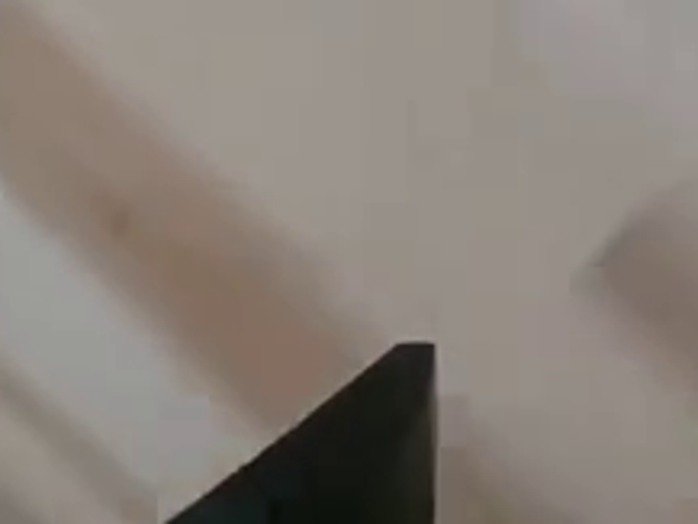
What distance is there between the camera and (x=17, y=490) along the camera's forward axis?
292mm

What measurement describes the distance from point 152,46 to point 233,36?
20mm

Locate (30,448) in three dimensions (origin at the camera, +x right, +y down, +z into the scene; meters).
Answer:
(-0.083, 0.049, 0.289)

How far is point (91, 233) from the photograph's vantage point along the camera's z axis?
277 millimetres

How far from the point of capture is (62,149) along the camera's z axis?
274 mm

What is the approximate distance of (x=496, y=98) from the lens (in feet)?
0.850

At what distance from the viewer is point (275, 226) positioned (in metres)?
0.271

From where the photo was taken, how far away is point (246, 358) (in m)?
0.278

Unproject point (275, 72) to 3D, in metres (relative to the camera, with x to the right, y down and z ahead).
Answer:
(-0.018, -0.048, 0.264)

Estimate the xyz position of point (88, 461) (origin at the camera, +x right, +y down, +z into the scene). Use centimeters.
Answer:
(-6.8, 5.2, 28.8)

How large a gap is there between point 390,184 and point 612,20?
6.9cm

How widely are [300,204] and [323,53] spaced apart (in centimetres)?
3.9

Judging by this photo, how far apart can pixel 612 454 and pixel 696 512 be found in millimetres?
28

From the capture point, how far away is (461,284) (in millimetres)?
268

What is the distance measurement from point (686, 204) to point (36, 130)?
0.166 m

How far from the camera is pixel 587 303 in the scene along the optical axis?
0.871ft

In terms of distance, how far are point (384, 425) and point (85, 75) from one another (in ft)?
0.679

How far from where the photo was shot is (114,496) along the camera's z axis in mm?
289
